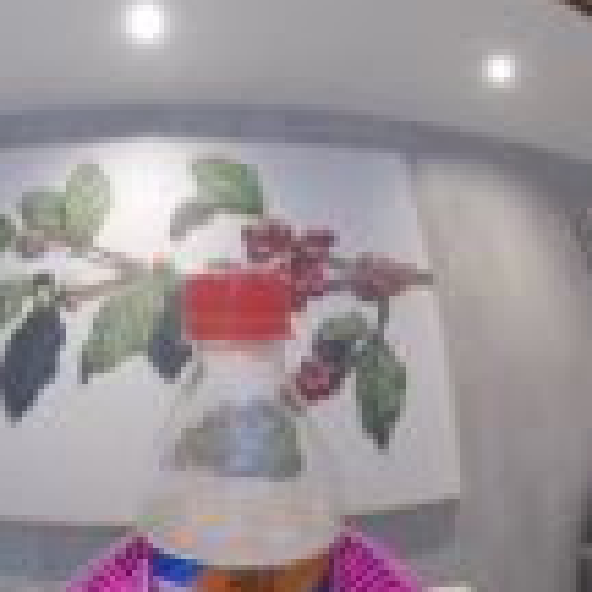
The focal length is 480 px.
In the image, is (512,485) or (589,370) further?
(589,370)

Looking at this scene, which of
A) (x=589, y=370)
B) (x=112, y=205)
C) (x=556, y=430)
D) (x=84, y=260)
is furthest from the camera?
(x=589, y=370)

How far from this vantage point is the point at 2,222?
1301 mm

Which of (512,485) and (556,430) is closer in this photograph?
(512,485)

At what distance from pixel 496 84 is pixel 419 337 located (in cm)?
114.1

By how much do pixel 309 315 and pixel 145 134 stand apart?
866mm

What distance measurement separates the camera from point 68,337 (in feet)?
3.976

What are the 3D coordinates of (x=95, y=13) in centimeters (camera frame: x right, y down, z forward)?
(-60.0, -92.3, 123.7)

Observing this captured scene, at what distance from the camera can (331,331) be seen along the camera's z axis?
4.580 feet

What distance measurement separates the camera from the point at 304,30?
1.455 meters

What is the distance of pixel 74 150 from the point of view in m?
1.462

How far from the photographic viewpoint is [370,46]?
1.547 metres

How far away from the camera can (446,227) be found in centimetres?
171.9

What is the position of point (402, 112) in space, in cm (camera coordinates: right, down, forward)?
(46.0, -77.1, 187.8)

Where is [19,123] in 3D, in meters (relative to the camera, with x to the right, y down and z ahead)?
(-1.001, -0.672, 1.487)

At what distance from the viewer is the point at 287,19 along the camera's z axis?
1.406 m

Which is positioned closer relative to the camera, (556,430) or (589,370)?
(556,430)

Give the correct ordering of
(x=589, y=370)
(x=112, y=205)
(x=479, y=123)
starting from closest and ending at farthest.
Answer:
(x=112, y=205)
(x=589, y=370)
(x=479, y=123)

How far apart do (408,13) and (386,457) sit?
1.433 m

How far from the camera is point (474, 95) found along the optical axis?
5.890 ft

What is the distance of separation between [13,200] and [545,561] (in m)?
2.164

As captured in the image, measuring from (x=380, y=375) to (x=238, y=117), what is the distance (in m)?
1.055

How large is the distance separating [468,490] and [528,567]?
397 mm
